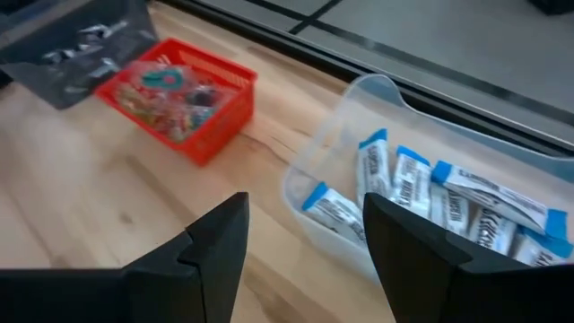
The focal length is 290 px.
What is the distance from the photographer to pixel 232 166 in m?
0.306

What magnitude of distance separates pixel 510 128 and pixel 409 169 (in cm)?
10.8

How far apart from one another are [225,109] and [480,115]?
243mm

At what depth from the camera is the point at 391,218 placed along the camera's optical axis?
85 mm

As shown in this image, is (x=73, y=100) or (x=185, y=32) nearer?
(x=73, y=100)

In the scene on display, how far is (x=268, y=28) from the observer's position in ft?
1.345

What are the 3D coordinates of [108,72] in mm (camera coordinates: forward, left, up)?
(416, 252, 124)

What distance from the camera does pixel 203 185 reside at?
0.298 metres

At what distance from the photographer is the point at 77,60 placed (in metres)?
0.390

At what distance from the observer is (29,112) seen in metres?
0.408

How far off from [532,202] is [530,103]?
148.4 centimetres

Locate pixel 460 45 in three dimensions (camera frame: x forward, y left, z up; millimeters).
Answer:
(1593, -962, 625)

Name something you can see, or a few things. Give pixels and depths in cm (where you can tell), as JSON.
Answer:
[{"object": "red mesh basket", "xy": [184, 93]}, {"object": "blue-and-white rectangular candy packets", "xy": [448, 202], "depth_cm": 23.0}, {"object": "clear plastic bin", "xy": [359, 100]}]

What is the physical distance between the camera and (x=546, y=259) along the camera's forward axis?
0.672 feet

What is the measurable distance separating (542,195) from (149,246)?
1.129 feet

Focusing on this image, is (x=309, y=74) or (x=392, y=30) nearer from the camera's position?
(x=309, y=74)

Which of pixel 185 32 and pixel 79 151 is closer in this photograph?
pixel 79 151

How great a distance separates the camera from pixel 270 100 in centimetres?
35.3
